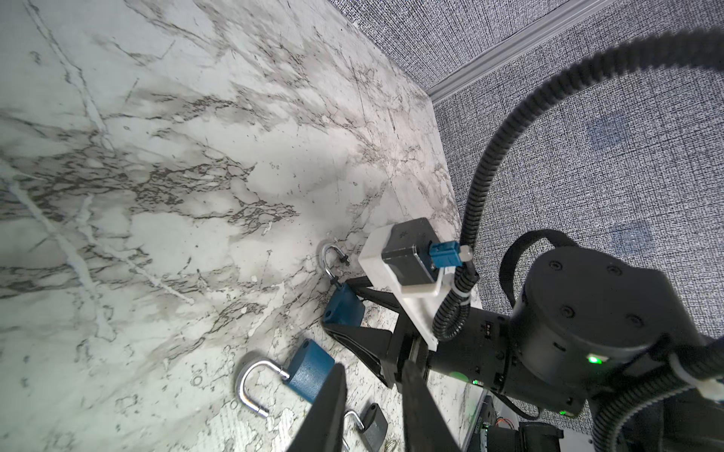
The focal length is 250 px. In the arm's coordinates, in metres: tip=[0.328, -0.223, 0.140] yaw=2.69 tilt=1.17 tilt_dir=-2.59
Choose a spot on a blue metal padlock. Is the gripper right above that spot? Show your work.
Blue metal padlock: pixel (313, 363)
Where the gripper would land: (370, 378)
Gap right in the picture ≈ 0.074 m, ignoring height (the point only appears left of the landing spot because of the viewpoint)
Gap up in the picture ≈ 0.000 m
Picture right, in the arm's axes = (cos(yaw), sin(yaw)) = (cos(2.69), sin(2.69)) = (-0.900, 0.436)
Picture up, in the arm's axes = (-sin(yaw), cos(yaw)) = (-0.436, -0.900)
Move = gap right * picture right + gap up * picture up = 0.074 * (-0.900, 0.436) + 0.000 * (-0.436, -0.900) = (-0.067, 0.032) m
Goal = tip + move = (0.328, -0.223) + (-0.067, 0.032) = (0.261, -0.191) m
Distance to move = sqrt((-0.067)^2 + 0.032^2) = 0.074 m
Lined up (within 0.02 m)? 0.074 >= 0.02, so no
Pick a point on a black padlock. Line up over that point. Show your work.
Black padlock: pixel (373, 434)
Where the gripper would land: (370, 378)
Gap right in the picture ≈ 0.163 m
Gap up in the picture ≈ -0.062 m
Picture right, in the arm's axes = (cos(yaw), sin(yaw)) = (cos(2.69), sin(2.69)) = (-0.900, 0.436)
Picture up, in the arm's axes = (-sin(yaw), cos(yaw)) = (-0.436, -0.900)
Move = gap right * picture right + gap up * picture up = 0.163 * (-0.900, 0.436) + (-0.062) * (-0.436, -0.900) = (-0.120, 0.127) m
Goal = tip + move = (0.328, -0.223) + (-0.120, 0.127) = (0.208, -0.096) m
Distance to move = sqrt((-0.120)^2 + 0.127^2) = 0.175 m
Lined up to begin with (within 0.02 m)? 0.175 >= 0.02, so no
